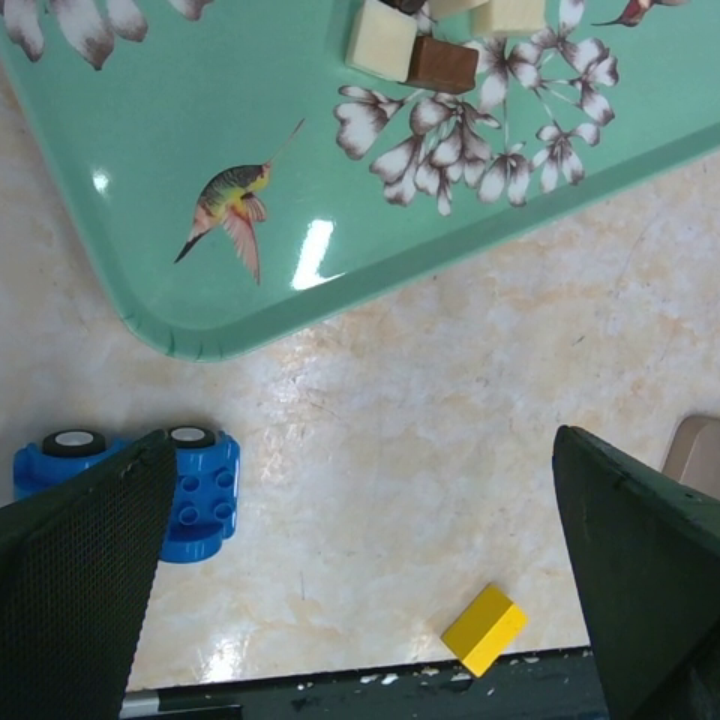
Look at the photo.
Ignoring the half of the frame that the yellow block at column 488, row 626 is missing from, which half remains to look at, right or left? right
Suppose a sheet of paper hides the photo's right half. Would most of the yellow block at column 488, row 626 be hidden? yes
